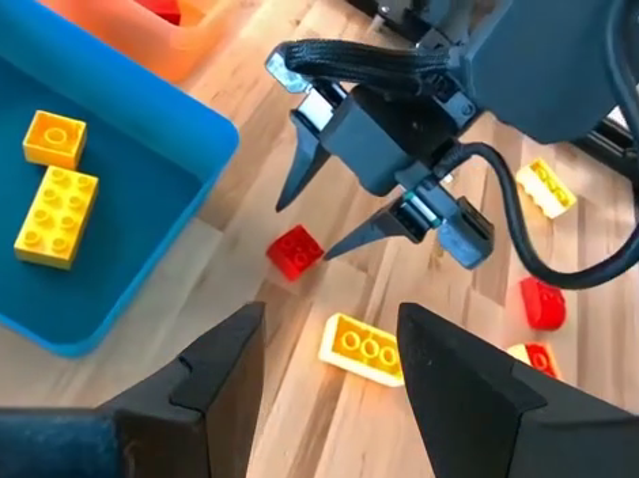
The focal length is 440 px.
To pick up the red block near (294, 251), how wide is it across? Roughly is fine.
Answer:
34 mm
How long is the yellow-orange studded plastic brick near (56, 222) in actual size? Roughly is fine.
Answer:
66 mm
How far are the translucent orange bin near (165, 46) and the red block near (294, 251) from each other? Roughly is fine.
Answer:
194 mm
